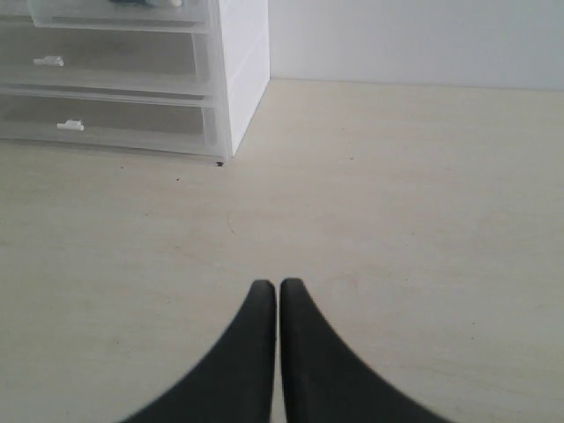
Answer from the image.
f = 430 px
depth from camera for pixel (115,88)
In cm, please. The depth is 46.0 centimeters.
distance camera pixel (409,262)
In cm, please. That's 36.3 centimeters.
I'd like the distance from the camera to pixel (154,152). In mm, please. That's 507 millimeters.
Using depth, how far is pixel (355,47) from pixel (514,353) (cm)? They're about 46.2 centimeters apart.
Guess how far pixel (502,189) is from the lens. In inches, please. 17.3 inches or so.
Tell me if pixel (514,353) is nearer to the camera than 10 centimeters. Nope.
